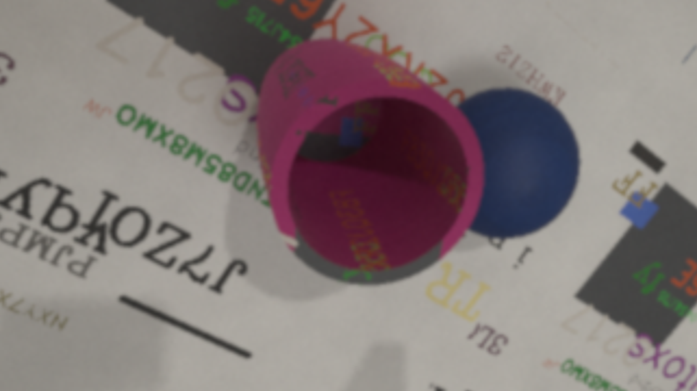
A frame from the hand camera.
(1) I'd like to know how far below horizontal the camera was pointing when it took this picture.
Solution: 66°.
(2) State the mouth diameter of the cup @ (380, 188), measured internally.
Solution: 40 millimeters.
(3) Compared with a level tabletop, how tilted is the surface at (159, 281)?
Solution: 0°.
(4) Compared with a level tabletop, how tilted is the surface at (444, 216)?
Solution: 89°.
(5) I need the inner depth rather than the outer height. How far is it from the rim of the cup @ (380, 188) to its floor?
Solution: 64 millimeters.
